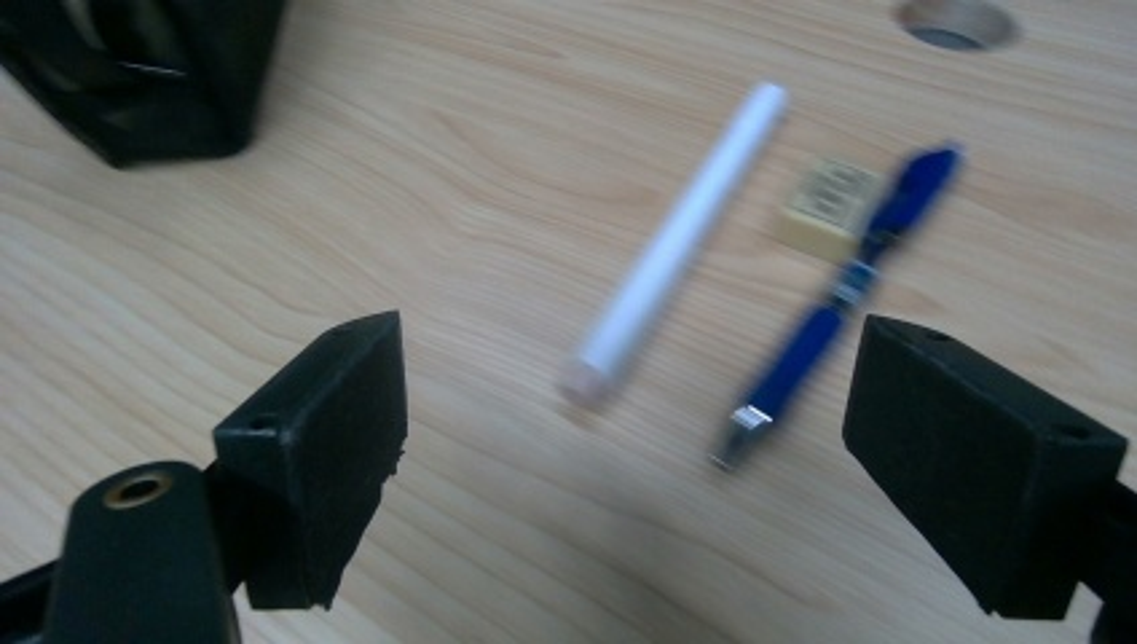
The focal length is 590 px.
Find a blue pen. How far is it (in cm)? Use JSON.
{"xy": [926, 175], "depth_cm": 19.0}
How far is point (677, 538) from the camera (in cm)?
13.6
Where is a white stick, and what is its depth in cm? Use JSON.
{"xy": [591, 379], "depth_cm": 15.2}
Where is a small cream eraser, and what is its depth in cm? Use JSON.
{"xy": [827, 213], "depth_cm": 17.6}
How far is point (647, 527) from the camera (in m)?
0.14
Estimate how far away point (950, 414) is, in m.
0.07
